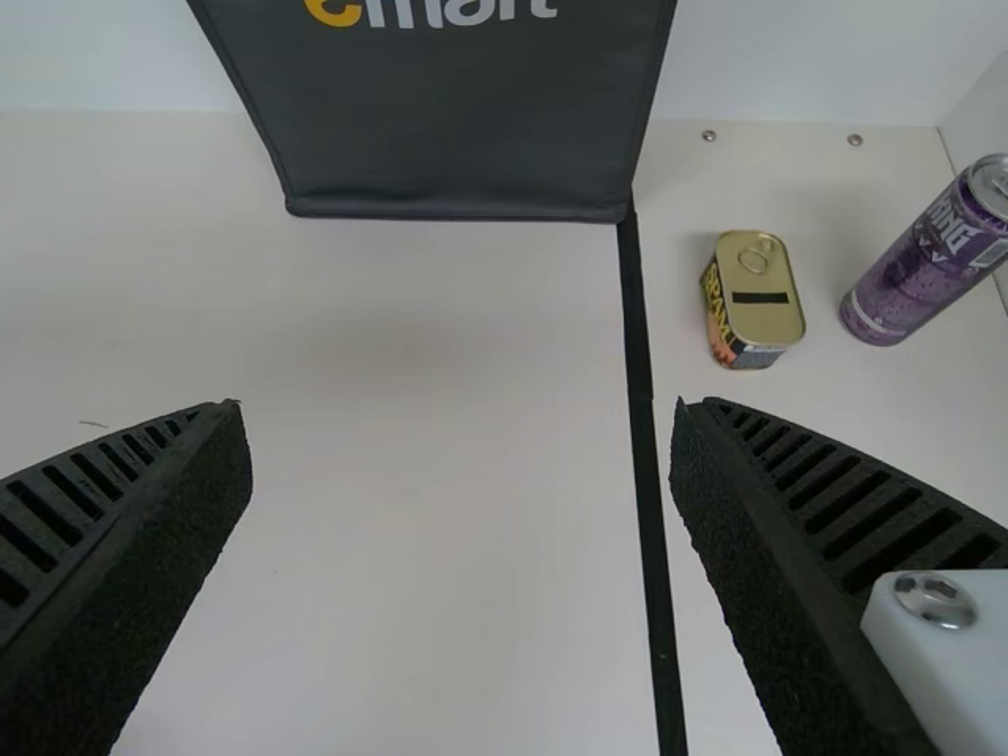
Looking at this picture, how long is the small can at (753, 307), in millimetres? I make the small can at (753, 307) about 109 mm.
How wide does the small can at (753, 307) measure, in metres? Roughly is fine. Looks like 0.07 m.
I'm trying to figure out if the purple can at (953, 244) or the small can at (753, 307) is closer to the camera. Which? The purple can sits closer.
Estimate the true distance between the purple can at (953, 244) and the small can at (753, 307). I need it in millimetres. About 127 mm, straight-line.
